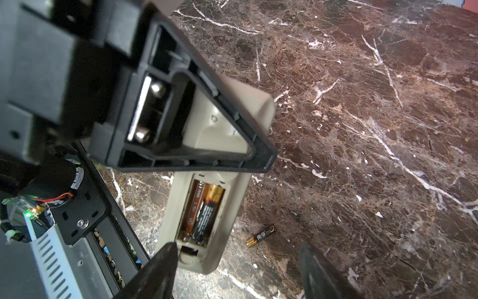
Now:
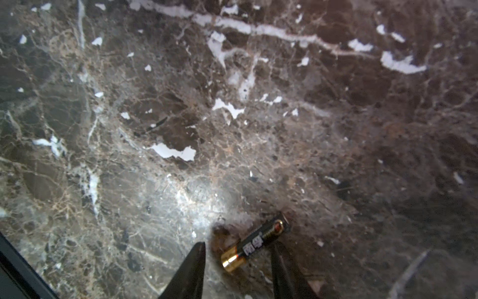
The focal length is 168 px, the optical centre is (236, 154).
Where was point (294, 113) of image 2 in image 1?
[281, 184]
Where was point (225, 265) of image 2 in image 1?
[247, 244]
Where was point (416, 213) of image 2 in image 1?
[325, 231]
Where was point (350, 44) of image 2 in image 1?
[301, 164]
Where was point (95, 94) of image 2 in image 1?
hidden
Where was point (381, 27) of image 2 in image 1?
[311, 160]
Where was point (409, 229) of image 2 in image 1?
[323, 237]
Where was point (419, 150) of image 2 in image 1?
[325, 206]
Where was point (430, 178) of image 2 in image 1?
[329, 217]
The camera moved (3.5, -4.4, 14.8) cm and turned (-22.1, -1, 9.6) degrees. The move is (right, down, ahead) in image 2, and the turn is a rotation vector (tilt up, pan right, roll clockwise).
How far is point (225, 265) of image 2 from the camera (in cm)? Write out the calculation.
Same point in image 1: (247, 244)
Lens distortion: small, but non-square pixels can throw off triangulation
Estimated depth ≈ 9.7 cm
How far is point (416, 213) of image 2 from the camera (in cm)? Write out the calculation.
Same point in image 1: (325, 231)
Lens distortion: small, but non-square pixels can throw off triangulation
Estimated depth ≈ 8.6 cm
